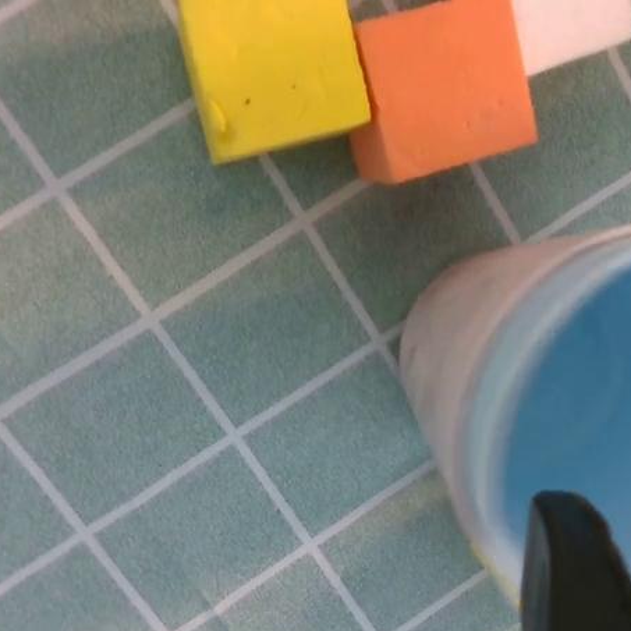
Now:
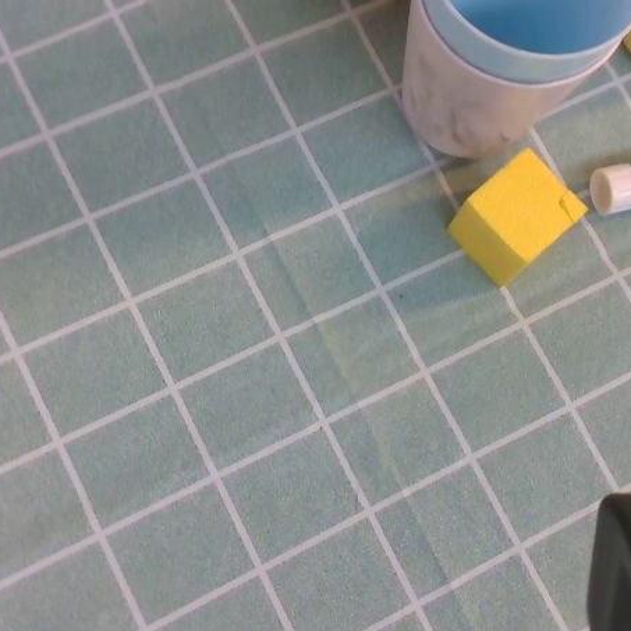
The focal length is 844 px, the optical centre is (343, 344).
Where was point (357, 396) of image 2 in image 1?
out of view
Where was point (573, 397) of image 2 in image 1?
out of view
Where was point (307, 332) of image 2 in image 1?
out of view
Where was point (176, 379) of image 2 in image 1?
out of view
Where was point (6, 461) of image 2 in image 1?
out of view
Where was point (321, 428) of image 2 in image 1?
out of view
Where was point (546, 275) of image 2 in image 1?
hidden
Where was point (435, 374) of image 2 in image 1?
out of view
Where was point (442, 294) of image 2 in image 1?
out of view
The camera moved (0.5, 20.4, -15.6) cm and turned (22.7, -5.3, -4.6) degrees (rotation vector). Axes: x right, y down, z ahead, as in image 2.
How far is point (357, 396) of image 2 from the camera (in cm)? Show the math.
Match in image 1: out of view, so can't triangulate
Estimated depth ≈ 34.1 cm
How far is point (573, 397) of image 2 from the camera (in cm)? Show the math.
Match in image 1: out of view, so can't triangulate
Estimated depth ≈ 35.1 cm
